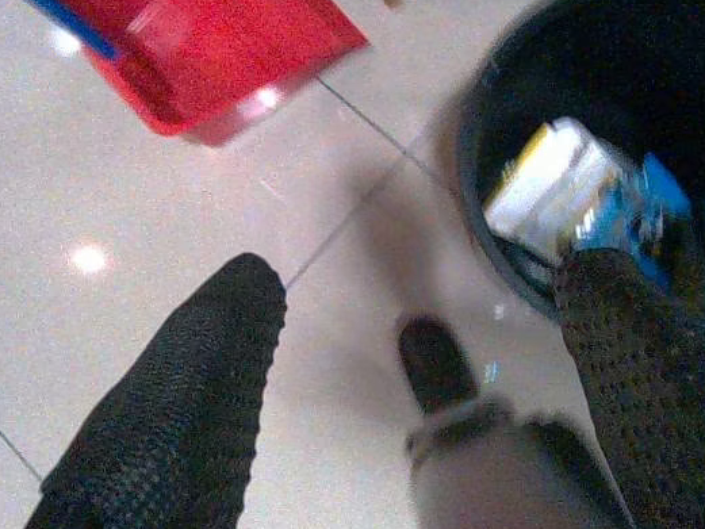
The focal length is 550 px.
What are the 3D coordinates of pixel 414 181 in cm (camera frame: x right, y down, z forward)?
(7.0, -9.3, 61.5)

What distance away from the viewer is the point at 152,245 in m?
0.647

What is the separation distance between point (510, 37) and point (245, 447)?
0.349m

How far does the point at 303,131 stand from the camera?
2.093ft

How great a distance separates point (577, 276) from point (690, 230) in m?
0.470

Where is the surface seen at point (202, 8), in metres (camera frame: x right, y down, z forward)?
(-0.176, -0.300, 0.641)

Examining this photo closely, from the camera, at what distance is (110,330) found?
0.641 m

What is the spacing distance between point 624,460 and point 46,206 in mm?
715

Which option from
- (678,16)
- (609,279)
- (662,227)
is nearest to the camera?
(609,279)

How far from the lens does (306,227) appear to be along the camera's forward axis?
0.633m

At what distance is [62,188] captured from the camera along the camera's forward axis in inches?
26.03

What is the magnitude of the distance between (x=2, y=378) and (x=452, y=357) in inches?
20.28

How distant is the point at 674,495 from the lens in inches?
2.60

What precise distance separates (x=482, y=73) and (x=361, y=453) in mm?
424

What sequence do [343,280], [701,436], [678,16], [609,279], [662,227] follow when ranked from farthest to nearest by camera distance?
[343,280] → [662,227] → [678,16] → [609,279] → [701,436]

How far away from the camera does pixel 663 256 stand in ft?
1.616

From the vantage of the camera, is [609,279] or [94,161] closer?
[609,279]

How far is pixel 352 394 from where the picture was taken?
2.002 ft

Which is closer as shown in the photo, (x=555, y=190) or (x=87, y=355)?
(x=555, y=190)

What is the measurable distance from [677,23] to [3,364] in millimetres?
754

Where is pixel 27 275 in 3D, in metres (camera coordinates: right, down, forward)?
(-0.379, 0.012, 0.660)

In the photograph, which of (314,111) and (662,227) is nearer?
(662,227)

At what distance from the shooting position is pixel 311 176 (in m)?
0.635
